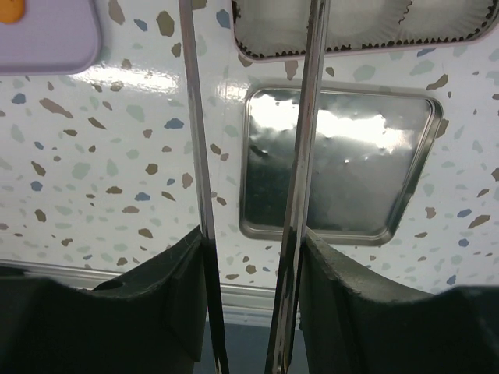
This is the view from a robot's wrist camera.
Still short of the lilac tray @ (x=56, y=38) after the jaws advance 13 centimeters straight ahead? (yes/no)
Yes
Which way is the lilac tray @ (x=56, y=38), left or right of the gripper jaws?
left
